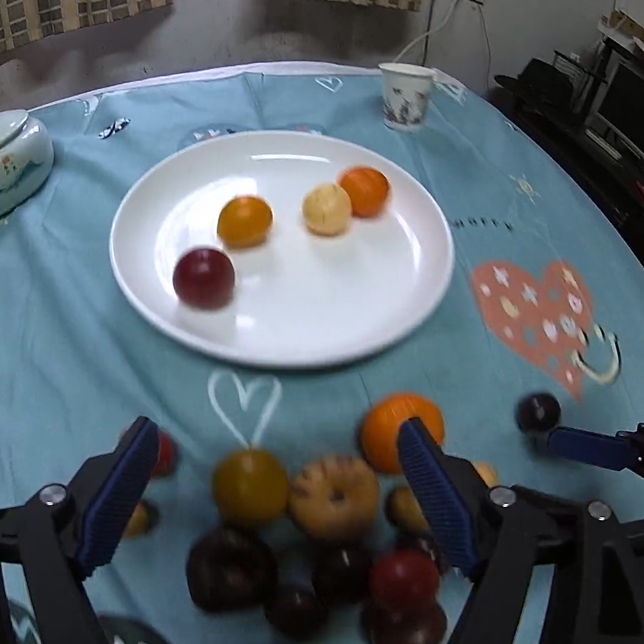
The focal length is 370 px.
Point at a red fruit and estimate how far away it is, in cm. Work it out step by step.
Pixel: (205, 278)
Edge pixels: (172, 279), (235, 279)
Span in the image = 235 - 172 = 63 px
Actual span ≈ 3.8 cm
Depth = focal length × actual span / span in the image = 370 × 3.8 / 63 = 22.3 cm
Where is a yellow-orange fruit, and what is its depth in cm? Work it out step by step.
Pixel: (245, 221)
Edge pixels: (217, 222), (272, 222)
Span in the image = 272 - 217 = 55 px
Actual span ≈ 3.9 cm
Depth = focal length × actual span / span in the image = 370 × 3.9 / 55 = 26.2 cm
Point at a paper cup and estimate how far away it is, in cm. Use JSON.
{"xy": [405, 97], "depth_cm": 36.8}
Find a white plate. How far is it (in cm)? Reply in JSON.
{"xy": [398, 331], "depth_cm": 19.8}
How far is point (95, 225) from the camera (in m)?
0.29
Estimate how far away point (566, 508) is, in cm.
6.2
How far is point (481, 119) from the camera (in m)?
0.44
